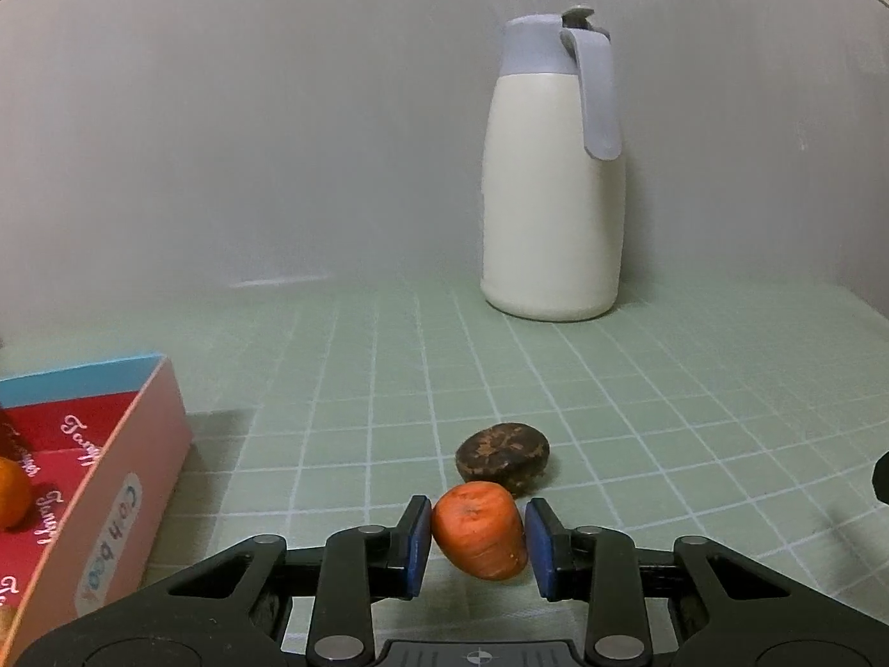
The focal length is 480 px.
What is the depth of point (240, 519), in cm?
20.3
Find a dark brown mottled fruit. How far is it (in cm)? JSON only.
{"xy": [504, 456], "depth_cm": 20.7}
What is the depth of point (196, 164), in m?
0.41
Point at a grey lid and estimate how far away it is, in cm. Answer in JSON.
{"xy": [530, 48], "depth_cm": 30.7}
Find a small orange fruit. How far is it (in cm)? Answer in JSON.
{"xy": [480, 538], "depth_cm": 13.9}
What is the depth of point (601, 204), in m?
0.36
